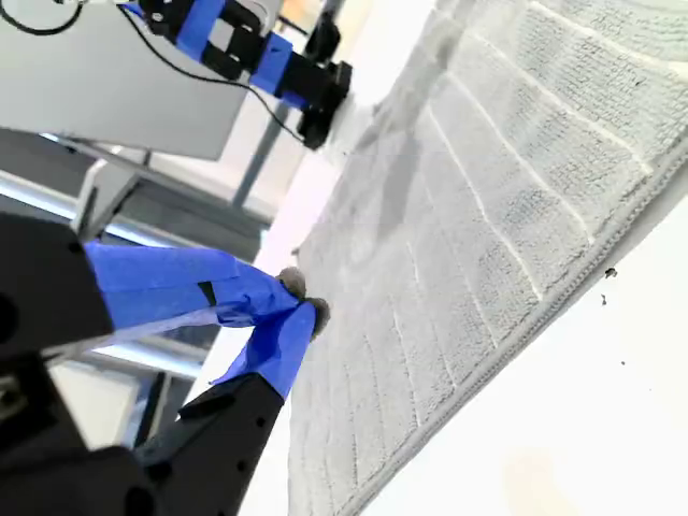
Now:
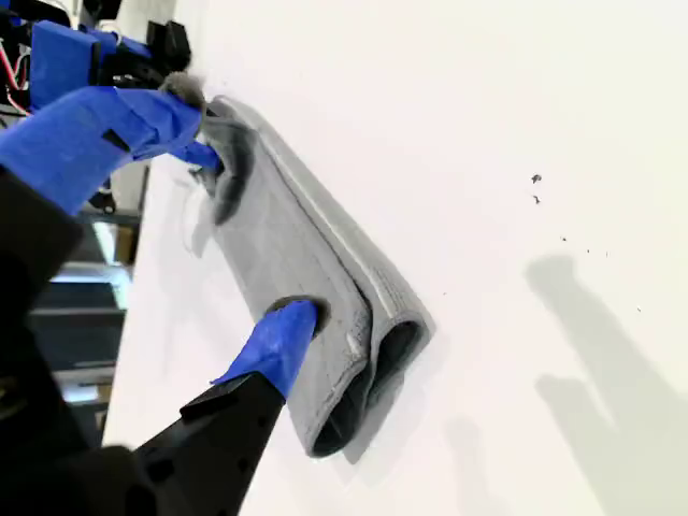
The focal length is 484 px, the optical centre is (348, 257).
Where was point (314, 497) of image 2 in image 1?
out of view
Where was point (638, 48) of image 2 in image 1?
out of view
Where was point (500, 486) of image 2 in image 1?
out of view
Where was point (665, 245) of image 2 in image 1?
out of view
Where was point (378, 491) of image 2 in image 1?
out of view
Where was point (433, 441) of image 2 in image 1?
out of view
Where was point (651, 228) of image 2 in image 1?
out of view
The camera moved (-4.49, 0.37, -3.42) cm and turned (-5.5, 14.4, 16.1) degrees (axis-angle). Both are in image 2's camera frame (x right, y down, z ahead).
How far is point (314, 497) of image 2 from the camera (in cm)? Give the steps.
In image 1: out of view, so can't triangulate
Depth: about 32.5 cm
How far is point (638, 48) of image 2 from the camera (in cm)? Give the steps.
In image 1: out of view, so can't triangulate
Depth: about 17.6 cm
